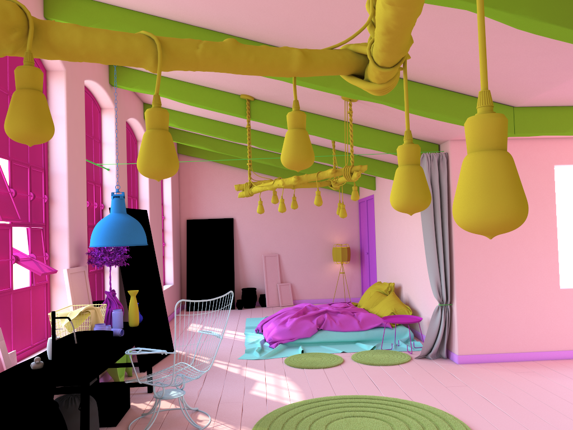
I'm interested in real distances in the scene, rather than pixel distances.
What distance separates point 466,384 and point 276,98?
13.7ft

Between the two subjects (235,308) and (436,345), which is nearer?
(436,345)

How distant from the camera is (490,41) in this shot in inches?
145

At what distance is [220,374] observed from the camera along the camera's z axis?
6.33 m

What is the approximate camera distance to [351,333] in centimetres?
784

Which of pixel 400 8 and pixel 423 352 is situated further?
pixel 423 352

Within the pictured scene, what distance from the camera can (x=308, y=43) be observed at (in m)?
4.51

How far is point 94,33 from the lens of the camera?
118 centimetres

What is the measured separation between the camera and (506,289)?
653 centimetres

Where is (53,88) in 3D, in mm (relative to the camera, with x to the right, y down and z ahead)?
(-2410, -1364, 5132)

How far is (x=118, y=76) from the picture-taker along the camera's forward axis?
262 inches

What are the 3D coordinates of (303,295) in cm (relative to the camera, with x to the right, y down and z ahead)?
(41, 186, 1240)

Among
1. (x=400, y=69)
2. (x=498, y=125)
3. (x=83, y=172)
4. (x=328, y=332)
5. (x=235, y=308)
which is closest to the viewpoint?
(x=498, y=125)

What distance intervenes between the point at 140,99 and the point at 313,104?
356 centimetres

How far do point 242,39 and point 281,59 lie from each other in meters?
3.61

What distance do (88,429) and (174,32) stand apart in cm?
349

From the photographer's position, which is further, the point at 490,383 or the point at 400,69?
the point at 490,383

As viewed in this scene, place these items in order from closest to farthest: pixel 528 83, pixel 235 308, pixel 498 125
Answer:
pixel 498 125
pixel 528 83
pixel 235 308

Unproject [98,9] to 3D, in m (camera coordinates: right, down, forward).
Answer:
(-1.77, -1.98, 4.65)

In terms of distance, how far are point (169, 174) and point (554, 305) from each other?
263 inches

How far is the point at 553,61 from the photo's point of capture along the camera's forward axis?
377cm

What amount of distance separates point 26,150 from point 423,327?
19.8 ft

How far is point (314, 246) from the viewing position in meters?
12.4
